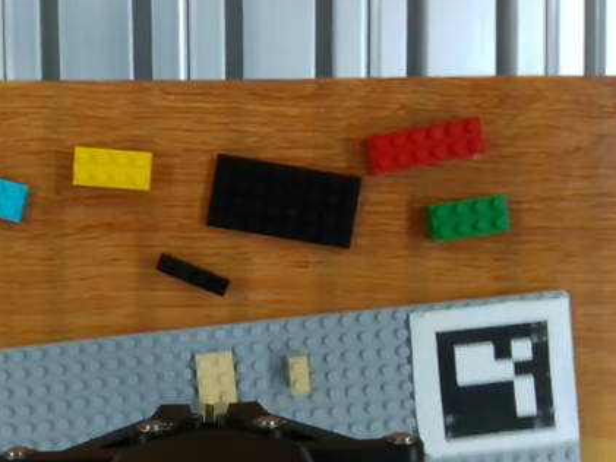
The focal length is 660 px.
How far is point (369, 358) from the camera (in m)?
0.293
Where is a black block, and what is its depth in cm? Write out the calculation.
Pixel: (286, 201)
Edge pixels: (213, 189), (355, 213)
Size in pixels = √((355 - 213)² + (213 - 189)²) = 144 px
Physical size ≈ 6.2 cm
Depth = focal length · physical size / size in pixels = 660 · 6.2 / 144 = 28.4 cm
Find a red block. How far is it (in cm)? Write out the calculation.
Pixel: (438, 142)
Edge pixels: (368, 156), (481, 135)
Size in pixels = √((481 - 368)² + (156 - 135)²) = 115 px
Physical size ≈ 4.9 cm
Depth = focal length · physical size / size in pixels = 660 · 4.9 / 115 = 28.1 cm
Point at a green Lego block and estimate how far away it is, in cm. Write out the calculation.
Pixel: (470, 218)
Edge pixels: (428, 224), (506, 212)
Size in pixels = √((506 - 428)² + (224 - 212)²) = 79 px
Physical size ≈ 3.3 cm
Depth = focal length · physical size / size in pixels = 660 · 3.3 / 79 = 27.6 cm
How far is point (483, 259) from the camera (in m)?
0.296
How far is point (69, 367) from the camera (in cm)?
29.0
